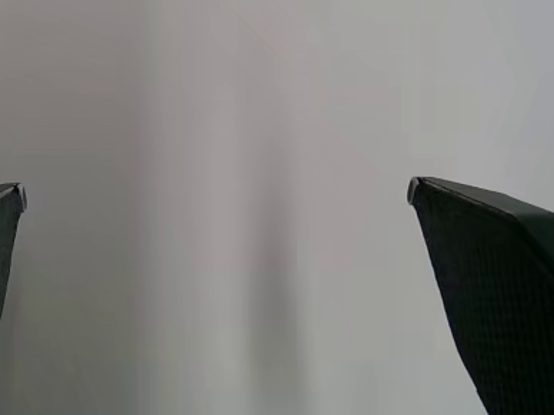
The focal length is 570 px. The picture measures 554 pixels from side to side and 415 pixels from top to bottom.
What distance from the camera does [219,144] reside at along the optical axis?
18.2cm

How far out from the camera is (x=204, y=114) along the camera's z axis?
0.184m

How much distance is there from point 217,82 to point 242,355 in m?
0.088

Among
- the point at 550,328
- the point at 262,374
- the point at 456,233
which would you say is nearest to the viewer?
the point at 550,328

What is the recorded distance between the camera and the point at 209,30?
192mm

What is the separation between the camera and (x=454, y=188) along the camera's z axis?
95mm

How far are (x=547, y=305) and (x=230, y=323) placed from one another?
0.353 ft

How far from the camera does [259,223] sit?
0.177 meters

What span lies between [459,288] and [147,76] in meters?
0.129

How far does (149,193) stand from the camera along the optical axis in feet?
0.569

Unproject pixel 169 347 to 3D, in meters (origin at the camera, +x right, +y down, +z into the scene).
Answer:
(-0.031, 0.040, 0.161)

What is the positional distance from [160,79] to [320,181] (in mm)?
63

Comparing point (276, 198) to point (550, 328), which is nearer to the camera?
point (550, 328)

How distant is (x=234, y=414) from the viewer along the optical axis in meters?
0.159

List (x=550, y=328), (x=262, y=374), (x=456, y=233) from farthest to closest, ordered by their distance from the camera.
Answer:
(x=262, y=374)
(x=456, y=233)
(x=550, y=328)

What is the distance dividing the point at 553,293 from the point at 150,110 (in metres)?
0.139

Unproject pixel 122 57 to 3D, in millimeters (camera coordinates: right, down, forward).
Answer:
(-53, -51, 184)

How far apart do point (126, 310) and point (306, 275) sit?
0.177 ft

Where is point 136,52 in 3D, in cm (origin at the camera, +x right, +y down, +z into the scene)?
(-4.8, -5.3, 18.5)

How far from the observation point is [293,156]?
18.5cm

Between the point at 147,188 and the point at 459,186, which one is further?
the point at 147,188

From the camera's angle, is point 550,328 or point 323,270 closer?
point 550,328

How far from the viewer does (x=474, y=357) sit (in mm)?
88
